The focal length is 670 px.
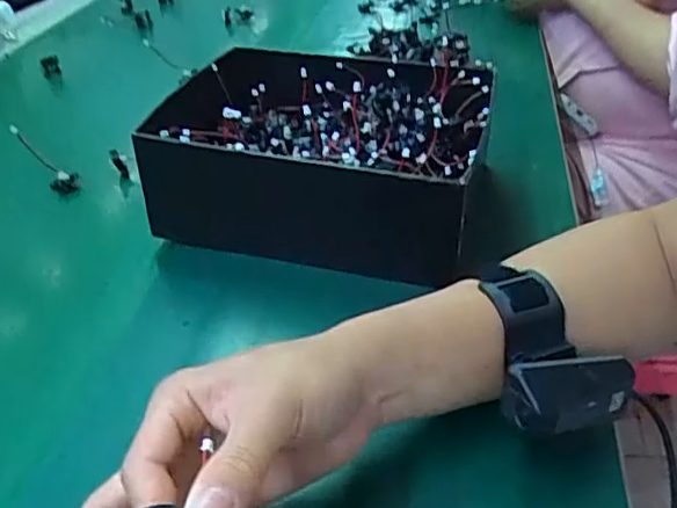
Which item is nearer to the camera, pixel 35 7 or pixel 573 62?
pixel 573 62

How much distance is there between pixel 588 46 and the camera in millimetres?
853

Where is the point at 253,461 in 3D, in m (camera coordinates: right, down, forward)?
(-0.031, 0.075, 0.243)

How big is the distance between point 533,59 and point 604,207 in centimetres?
21.7

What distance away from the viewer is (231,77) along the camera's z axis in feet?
1.937

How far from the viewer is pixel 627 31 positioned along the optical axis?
0.844m

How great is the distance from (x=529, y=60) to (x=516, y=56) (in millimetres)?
30

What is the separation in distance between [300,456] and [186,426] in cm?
5.0

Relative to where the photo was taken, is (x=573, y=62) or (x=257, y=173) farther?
(x=573, y=62)

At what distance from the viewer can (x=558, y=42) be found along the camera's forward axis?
853 millimetres

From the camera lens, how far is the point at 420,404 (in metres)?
0.329

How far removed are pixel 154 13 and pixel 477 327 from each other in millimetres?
985

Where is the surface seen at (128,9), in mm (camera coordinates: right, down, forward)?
(-357, -414, 1143)

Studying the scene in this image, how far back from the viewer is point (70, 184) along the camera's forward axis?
61.2 centimetres

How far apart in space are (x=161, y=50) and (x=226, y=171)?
0.854 meters

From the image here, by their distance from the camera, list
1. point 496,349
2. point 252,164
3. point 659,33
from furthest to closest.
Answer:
point 659,33 > point 252,164 > point 496,349

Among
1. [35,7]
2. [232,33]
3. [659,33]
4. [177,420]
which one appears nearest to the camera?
[177,420]

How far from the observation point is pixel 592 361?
0.338 metres

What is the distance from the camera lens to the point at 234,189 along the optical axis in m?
0.472

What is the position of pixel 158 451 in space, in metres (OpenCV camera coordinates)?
(-0.070, 0.077, 0.263)

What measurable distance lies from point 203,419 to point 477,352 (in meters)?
0.136

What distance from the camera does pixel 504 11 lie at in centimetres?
90.5

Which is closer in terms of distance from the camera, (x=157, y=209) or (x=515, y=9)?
(x=157, y=209)
